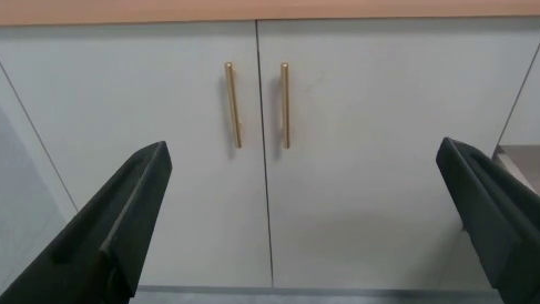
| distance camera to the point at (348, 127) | 23.6 inches |
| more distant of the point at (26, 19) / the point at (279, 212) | the point at (279, 212) |
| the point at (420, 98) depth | 22.1 inches |
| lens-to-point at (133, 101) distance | 23.4 inches |
